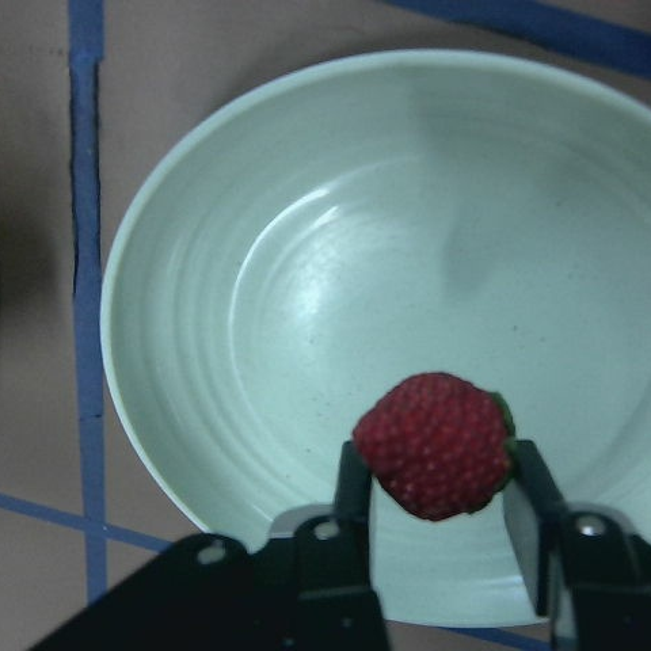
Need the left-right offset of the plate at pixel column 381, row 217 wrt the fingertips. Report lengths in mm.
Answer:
16 mm to the left, more or less.
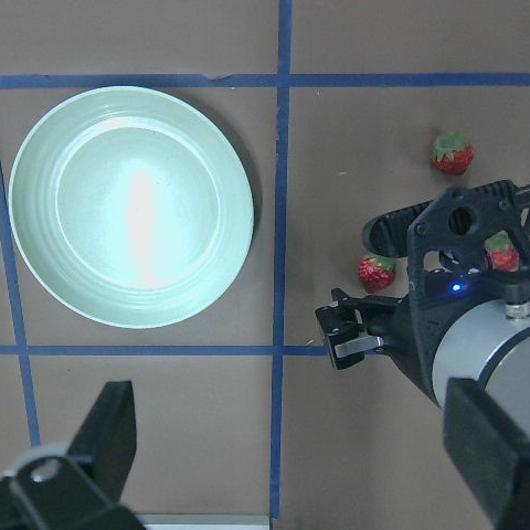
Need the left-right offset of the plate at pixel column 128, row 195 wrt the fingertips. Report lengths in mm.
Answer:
121 mm to the left, more or less.
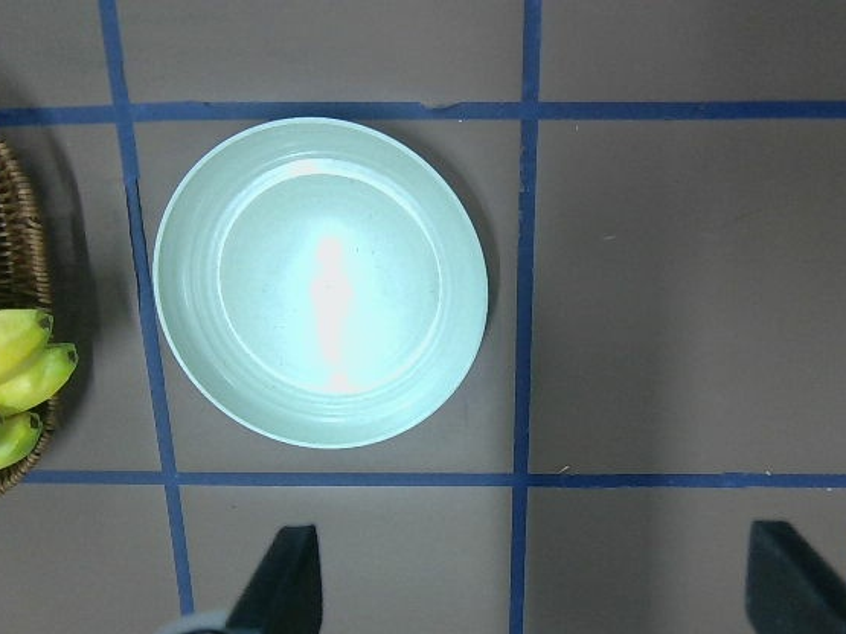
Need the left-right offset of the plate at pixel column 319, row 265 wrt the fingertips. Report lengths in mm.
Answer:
118 mm to the left, more or less.
